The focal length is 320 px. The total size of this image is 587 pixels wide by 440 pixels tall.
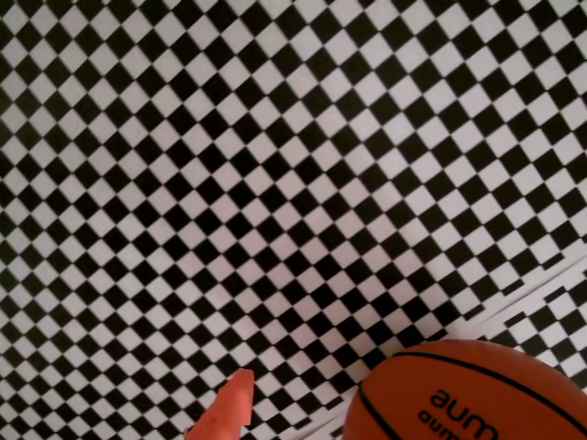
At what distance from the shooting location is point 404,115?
0.358ft

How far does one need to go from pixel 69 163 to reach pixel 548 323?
0.194 m

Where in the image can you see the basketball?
(469, 395)

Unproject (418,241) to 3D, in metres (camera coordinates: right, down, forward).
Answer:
(0.047, 0.006, 0.119)

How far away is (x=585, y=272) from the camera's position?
119mm

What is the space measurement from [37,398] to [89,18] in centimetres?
16.0

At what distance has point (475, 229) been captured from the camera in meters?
0.117

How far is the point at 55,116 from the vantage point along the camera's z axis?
113mm

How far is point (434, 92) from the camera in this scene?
0.351ft

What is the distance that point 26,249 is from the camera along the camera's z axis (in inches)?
4.91

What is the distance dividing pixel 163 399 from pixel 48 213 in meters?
0.091

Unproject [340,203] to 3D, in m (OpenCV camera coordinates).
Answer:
(0.018, -0.008, 0.117)

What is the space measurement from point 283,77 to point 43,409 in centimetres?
17.8

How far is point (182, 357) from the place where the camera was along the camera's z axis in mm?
134

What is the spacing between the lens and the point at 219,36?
106 mm
